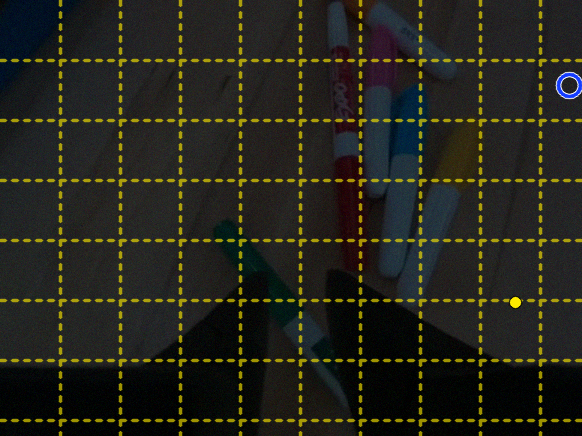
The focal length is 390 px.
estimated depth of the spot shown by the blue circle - 7.6 inches.
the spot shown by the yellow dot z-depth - 6.1 inches.
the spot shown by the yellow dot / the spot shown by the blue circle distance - 4.4 inches.
